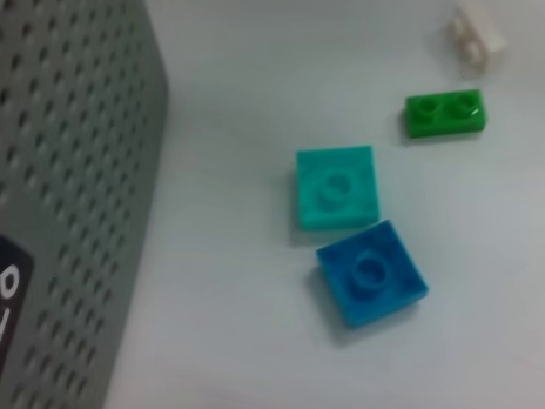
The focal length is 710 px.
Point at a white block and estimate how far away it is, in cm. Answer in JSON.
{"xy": [479, 33], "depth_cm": 31.7}
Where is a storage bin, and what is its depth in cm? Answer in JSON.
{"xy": [24, 196], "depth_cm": 18.5}
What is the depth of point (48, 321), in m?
0.205
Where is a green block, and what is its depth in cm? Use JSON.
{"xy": [445, 114], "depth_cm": 30.0}
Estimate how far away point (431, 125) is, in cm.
29.9
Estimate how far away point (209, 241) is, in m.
0.292
